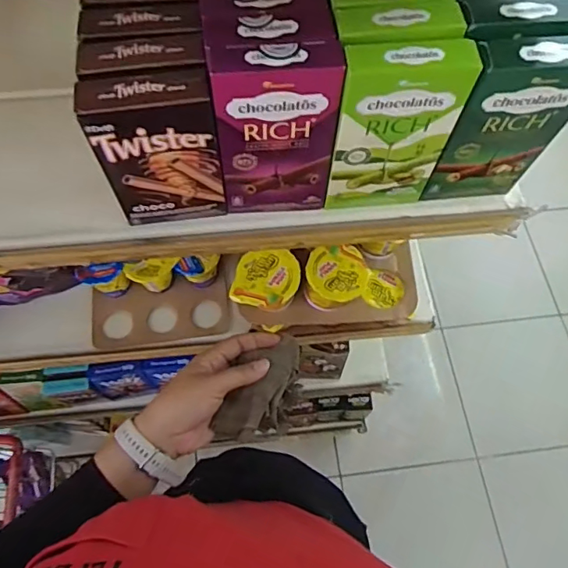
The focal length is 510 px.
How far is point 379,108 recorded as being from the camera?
1.160ft

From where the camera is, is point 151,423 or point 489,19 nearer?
point 489,19

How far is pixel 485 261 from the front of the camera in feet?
5.756

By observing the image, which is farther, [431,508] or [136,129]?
[431,508]

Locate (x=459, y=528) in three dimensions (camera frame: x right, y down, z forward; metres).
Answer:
(0.481, 0.671, 1.404)

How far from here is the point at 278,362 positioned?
1.716 feet

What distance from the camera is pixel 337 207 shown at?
46.5cm

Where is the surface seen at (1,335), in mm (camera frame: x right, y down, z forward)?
(-401, 74, 725)

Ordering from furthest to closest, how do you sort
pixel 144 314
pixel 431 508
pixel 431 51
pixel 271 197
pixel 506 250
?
pixel 506 250
pixel 431 508
pixel 144 314
pixel 271 197
pixel 431 51

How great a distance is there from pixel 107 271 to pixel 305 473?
1.157ft

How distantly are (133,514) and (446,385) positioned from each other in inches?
50.29

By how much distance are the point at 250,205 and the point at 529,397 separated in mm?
1440

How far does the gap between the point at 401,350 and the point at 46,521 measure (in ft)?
3.812

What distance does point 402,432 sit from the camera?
1455mm

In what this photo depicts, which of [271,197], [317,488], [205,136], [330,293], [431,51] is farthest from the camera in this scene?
[330,293]

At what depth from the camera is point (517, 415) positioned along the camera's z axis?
158.2 centimetres

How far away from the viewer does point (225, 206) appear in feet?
1.468

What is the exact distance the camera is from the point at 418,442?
4.752ft

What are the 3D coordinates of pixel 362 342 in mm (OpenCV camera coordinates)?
(161, 121, 1049)

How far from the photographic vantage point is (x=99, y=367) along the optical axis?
0.854 m

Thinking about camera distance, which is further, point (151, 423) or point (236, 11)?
point (151, 423)

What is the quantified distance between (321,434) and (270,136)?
116.8 centimetres

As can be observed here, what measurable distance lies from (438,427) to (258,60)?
1.332m
